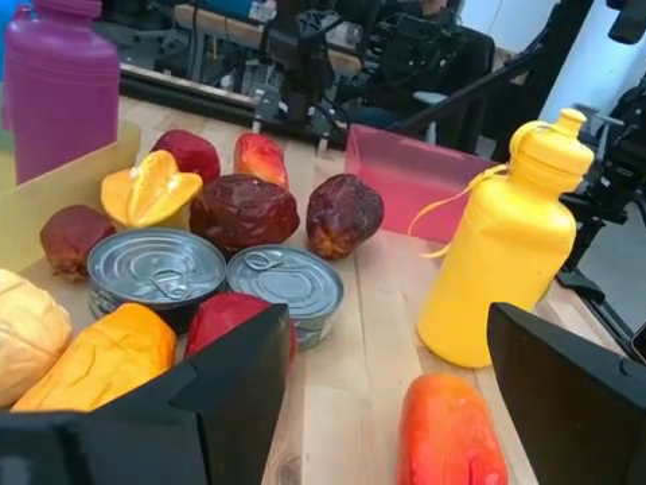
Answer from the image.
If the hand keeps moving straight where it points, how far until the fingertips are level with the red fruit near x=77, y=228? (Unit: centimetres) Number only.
18.1
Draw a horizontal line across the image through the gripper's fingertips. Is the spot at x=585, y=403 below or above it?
below
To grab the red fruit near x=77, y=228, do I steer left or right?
left
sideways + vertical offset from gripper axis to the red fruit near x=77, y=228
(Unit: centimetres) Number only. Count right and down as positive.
-19.9, 3.2
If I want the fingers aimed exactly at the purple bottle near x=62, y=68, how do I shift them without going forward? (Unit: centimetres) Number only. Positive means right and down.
-22.1, -7.0
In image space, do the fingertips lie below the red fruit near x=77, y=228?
yes
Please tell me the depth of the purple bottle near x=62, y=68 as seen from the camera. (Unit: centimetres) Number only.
30.7
